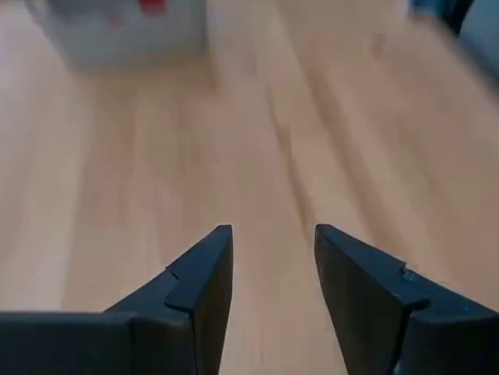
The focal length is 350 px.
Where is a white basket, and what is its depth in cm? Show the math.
Pixel: (103, 29)
Opposite edges: (43, 29), (205, 29)
Span in pixels = 205 − 43 = 162 px
Actual span ≈ 17.4 cm
Depth = focal length × actual span ÷ span in pixels = 350 × 17.4 ÷ 162 = 37.6 cm
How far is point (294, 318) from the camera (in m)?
0.224
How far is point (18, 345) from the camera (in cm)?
3.5
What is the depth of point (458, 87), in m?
0.336
